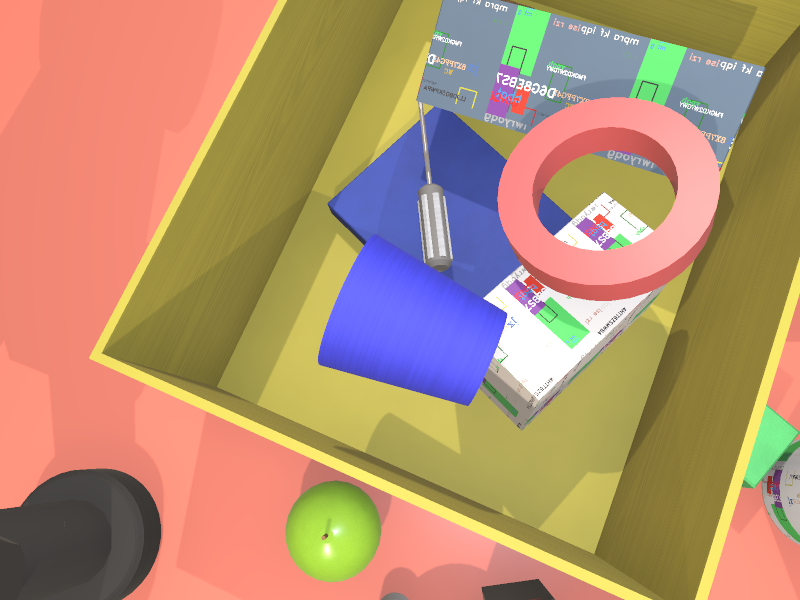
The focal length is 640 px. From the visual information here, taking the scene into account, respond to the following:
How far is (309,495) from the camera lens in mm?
408

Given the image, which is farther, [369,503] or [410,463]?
[410,463]

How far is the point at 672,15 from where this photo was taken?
0.485 m

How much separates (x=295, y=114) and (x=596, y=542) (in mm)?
351

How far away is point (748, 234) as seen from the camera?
15.00 inches

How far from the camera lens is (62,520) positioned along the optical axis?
0.376m

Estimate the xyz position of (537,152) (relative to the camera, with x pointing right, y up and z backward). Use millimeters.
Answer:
(80, 85, -368)

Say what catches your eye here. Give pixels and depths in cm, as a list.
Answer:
- box (574, 66): 39.1 cm
- cup (410, 326): 29.9 cm

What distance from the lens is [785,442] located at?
1.306 ft

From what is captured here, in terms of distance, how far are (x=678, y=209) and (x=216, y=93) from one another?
0.381 m

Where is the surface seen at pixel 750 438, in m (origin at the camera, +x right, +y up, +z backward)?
(0.156, -0.062, -0.283)

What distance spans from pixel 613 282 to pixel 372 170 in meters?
0.221

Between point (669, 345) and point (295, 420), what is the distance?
272 mm

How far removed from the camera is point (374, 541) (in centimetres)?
40.3

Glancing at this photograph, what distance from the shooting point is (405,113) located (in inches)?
20.23

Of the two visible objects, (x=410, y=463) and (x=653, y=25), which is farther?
(x=653, y=25)

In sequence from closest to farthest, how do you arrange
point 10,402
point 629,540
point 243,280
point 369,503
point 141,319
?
point 141,319 < point 629,540 < point 369,503 < point 243,280 < point 10,402

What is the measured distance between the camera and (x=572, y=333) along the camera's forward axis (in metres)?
0.353
